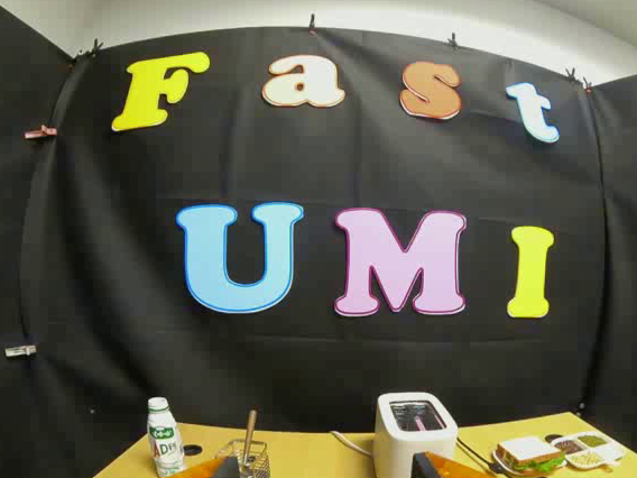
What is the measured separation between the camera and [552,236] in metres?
0.966

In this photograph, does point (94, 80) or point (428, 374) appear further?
point (94, 80)

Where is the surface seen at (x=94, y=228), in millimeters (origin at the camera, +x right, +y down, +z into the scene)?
(-664, -64, 938)

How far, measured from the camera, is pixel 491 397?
35.27 inches

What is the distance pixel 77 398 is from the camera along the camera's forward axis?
81.7cm

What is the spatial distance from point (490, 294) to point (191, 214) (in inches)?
34.15

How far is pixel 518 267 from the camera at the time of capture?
950mm

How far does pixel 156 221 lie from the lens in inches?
37.15

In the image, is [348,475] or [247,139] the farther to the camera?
[247,139]

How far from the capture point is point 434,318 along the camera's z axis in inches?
36.40

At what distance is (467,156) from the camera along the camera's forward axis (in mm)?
992

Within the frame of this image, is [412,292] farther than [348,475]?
Yes

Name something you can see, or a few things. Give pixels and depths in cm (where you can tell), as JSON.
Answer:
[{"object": "wire basket", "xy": [251, 468]}, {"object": "small divided tray", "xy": [590, 449], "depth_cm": 48.1}, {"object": "small bottle", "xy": [164, 437], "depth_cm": 52.0}, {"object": "sandwich plate", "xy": [531, 454], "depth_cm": 48.3}, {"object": "white toaster", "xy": [413, 432]}]

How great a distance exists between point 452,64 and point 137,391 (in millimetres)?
1520

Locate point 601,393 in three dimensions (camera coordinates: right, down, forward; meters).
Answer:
(1.000, 0.561, 0.868)

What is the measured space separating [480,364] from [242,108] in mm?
1089

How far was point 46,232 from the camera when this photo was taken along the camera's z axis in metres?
0.914

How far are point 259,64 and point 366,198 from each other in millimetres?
604
